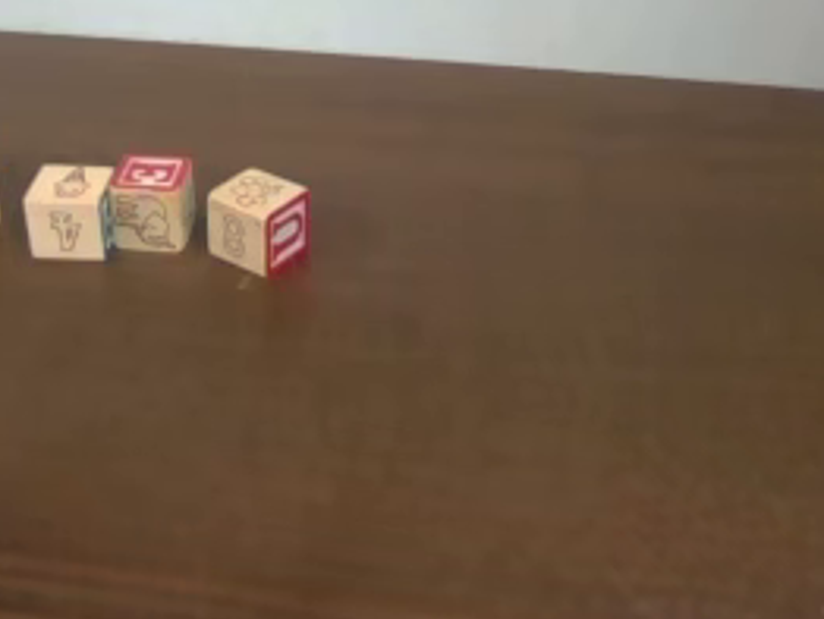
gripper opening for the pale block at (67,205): 3.3cm.
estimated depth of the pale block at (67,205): 41.3cm.
